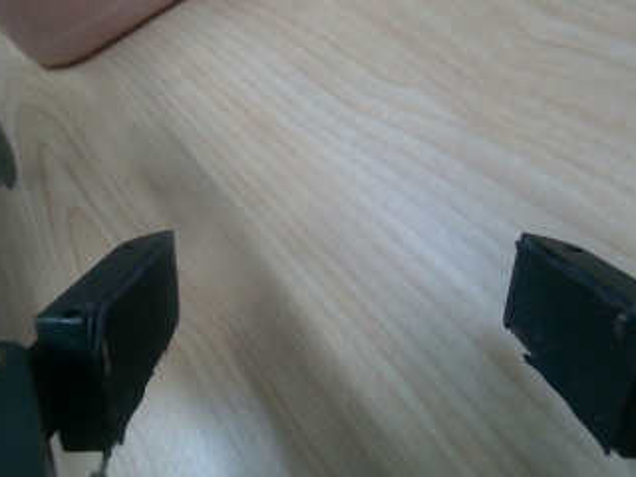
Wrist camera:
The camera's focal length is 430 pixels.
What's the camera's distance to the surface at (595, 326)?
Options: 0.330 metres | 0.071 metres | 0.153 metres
0.071 metres
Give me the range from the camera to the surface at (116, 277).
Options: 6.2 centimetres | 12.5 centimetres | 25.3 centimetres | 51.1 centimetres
6.2 centimetres
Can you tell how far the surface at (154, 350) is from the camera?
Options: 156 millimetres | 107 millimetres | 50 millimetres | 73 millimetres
73 millimetres
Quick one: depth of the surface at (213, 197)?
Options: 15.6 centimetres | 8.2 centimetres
15.6 centimetres
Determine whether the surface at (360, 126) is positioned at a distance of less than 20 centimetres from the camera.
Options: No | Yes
Yes
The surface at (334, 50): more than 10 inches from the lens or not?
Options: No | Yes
No
